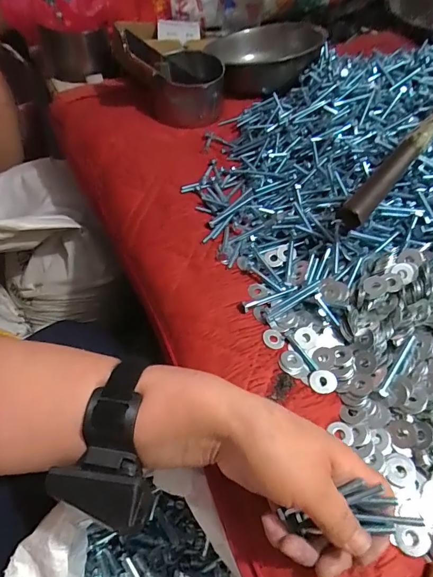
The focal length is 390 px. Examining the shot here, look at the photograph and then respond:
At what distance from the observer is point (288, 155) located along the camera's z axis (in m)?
0.531

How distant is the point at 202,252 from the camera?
0.447 metres

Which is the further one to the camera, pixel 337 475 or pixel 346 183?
pixel 346 183

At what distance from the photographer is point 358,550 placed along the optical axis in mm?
235

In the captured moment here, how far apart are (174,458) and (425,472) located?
0.193 metres

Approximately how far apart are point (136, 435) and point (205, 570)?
0.932ft

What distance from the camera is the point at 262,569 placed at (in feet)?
0.906

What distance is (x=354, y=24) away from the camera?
0.956 metres

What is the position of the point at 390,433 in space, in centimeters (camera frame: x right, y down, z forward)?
(14.3, 11.9, 31.9)

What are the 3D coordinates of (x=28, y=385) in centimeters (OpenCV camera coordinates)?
(-13.0, 6.7, 26.9)

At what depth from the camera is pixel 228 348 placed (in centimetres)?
37.0

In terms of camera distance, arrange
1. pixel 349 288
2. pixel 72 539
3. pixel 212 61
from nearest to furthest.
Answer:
1. pixel 72 539
2. pixel 349 288
3. pixel 212 61

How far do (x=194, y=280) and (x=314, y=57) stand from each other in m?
0.496

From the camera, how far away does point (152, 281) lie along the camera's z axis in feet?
1.470

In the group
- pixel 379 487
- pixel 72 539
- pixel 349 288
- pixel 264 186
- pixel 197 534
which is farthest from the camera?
pixel 264 186

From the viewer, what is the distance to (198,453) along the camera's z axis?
10.46 inches

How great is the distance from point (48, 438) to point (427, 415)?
289 mm

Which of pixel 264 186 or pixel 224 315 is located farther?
pixel 264 186

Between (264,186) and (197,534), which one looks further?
(264,186)

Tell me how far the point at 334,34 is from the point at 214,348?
0.947 m

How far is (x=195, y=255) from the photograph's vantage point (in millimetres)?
441

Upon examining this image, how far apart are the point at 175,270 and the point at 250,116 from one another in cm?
36.5

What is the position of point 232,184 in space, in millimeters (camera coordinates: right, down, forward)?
(22, -149, 556)
